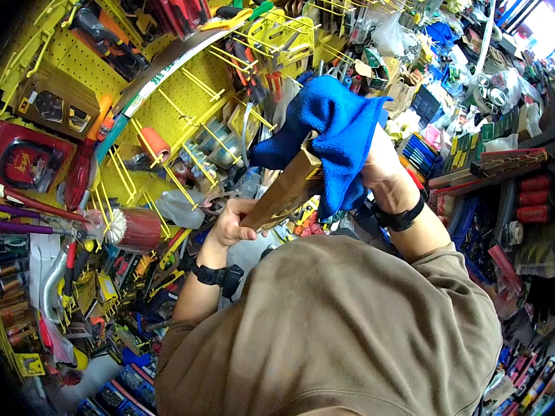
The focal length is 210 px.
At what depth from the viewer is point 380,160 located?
0.211 m

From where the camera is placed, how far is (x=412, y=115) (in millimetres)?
1514

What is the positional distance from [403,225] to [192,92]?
2.613 ft

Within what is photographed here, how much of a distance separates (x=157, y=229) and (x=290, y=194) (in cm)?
48.1

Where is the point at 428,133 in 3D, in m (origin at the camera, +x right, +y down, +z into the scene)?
(1.280, -0.637, 1.407)

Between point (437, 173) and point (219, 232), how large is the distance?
146.4 cm

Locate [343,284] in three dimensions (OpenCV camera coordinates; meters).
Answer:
(0.089, 0.106, 0.269)

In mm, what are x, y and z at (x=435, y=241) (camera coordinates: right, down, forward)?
(273, 59, 295)

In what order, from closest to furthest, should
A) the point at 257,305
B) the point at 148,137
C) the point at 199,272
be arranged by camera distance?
the point at 257,305
the point at 199,272
the point at 148,137

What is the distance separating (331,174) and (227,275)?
301 mm

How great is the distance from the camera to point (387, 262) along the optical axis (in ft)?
0.917

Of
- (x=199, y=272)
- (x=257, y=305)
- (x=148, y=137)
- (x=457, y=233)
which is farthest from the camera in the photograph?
(x=457, y=233)

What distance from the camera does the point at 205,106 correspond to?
0.787 m

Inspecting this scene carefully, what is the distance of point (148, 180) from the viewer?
0.818m

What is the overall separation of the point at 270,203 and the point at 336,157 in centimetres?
11.3

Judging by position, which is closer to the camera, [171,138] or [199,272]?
[199,272]

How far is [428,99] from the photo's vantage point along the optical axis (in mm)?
1356

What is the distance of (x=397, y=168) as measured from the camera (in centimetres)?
22.9

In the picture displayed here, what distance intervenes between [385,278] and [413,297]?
6.5cm

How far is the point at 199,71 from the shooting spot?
2.022 ft

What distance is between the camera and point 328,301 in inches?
9.74
